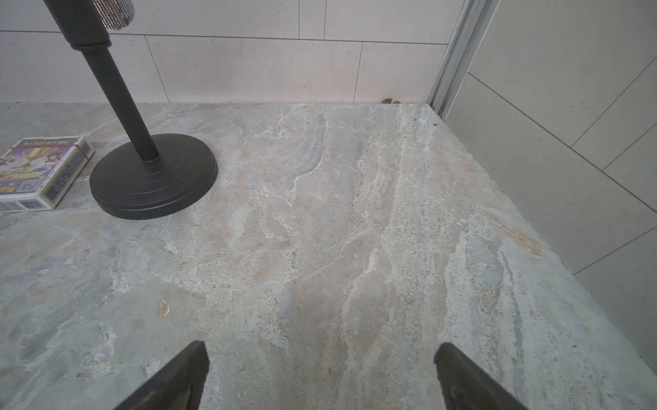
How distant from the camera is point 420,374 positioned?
0.153 m

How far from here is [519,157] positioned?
278mm

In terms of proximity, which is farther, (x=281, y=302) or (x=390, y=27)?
(x=390, y=27)

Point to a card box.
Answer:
(38,171)

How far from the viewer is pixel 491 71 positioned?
32.8cm

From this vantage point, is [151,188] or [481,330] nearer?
[481,330]

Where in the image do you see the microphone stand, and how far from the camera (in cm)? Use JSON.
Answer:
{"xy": [154, 178], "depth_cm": 23.4}

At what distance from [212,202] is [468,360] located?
0.239m

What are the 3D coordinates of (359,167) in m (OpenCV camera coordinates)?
(0.038, -0.043, 0.297)

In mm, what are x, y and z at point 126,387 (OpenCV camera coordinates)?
(-125, 105, 133)

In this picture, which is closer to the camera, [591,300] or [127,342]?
[127,342]

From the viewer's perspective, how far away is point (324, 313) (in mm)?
174

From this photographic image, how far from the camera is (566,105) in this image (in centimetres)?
23.9

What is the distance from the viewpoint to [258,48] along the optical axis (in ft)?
1.168

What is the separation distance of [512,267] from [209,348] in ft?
0.861

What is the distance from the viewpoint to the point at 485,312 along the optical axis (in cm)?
18.6

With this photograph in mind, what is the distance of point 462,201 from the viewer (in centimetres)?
27.2

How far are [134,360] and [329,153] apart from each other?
264 mm

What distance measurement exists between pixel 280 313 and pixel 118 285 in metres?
0.128
